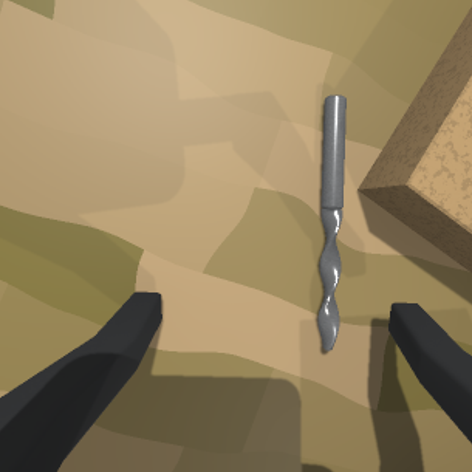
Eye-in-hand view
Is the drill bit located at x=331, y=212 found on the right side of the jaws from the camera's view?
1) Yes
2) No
1)
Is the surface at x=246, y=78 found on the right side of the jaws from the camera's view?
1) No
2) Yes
1)
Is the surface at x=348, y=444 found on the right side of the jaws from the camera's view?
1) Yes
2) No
1)
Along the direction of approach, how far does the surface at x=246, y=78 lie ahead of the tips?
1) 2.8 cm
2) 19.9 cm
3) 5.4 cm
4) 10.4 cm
1)
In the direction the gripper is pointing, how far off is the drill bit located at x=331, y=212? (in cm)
1.8 cm
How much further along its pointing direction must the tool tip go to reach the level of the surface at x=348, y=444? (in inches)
0.2 in
